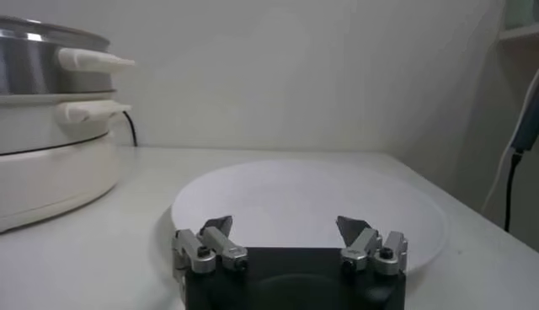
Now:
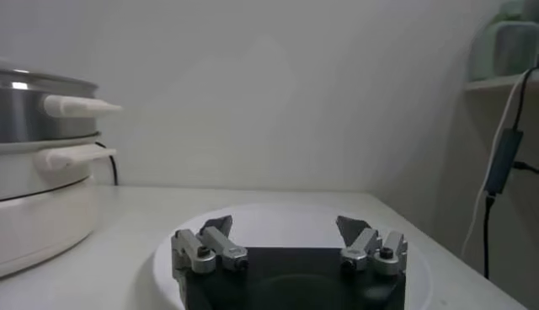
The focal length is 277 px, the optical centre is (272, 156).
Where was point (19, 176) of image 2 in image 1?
[42, 128]
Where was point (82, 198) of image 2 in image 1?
[102, 153]
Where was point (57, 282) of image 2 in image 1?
[86, 228]
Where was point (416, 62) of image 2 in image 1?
[444, 10]
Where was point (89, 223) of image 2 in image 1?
[111, 178]
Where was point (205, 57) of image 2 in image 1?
[217, 12]
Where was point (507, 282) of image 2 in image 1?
[526, 242]
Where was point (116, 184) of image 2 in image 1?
[135, 145]
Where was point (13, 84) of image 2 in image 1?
[28, 35]
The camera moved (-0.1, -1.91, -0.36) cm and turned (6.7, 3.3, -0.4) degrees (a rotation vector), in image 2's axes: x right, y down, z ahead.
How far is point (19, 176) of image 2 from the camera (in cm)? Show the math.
Match in image 1: (42, 128)
Lens distortion: small
With the camera's turn undone = (42, 128) rotated by (-6.7, -3.3, 0.4) degrees = (15, 158)
Disparity in y = 158 - 176 = -18 px
Pixels from centre = 158 - 156 = 2 px
Depth = (focal length * move down - pixels from centre * move ahead) / disparity = (277 * (-1.91) - 2 * (-0.36)) / (-18) = (-529.07 - (-0.72)) / (-18) = -528.35 / (-18) = 29.4 cm
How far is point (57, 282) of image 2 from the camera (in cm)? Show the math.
Match in image 1: (86, 228)
Lens distortion: small
With the camera's turn undone = (86, 228) rotated by (-6.7, -3.3, 0.4) degrees = (53, 266)
Disparity in y = 266 - 282 = -16 px
Pixels from centre = 266 - 156 = 110 px
Depth = (focal length * move down - pixels from centre * move ahead) / disparity = (277 * (-1.91) - 110 * (-0.36)) / (-16) = (-529.07 - (-39.6)) / (-16) = -489.47 / (-16) = 30.6 cm
